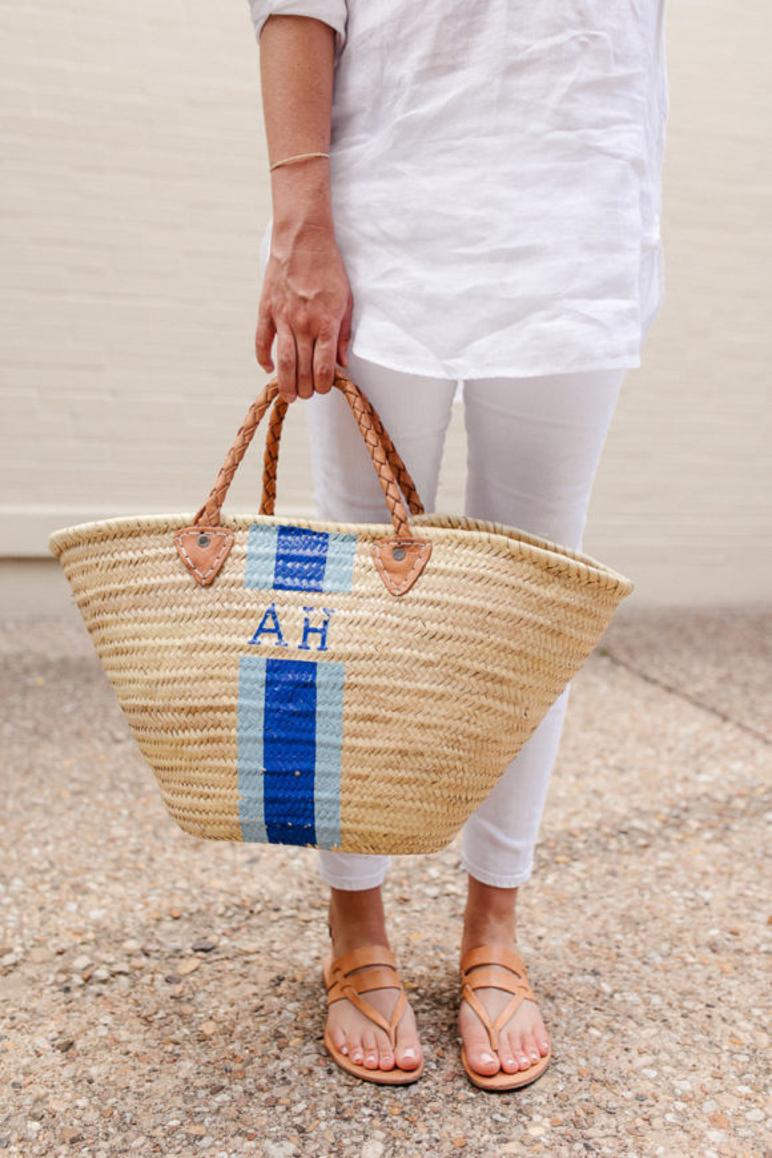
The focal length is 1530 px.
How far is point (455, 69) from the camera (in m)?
1.381
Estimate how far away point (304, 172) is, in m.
1.392
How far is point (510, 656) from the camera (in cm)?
135.4
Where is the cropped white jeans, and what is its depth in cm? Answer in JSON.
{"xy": [502, 487], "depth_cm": 151.3}
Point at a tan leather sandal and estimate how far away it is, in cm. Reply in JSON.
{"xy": [506, 980], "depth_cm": 161.0}
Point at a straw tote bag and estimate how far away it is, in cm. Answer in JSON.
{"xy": [333, 654], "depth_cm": 133.1}
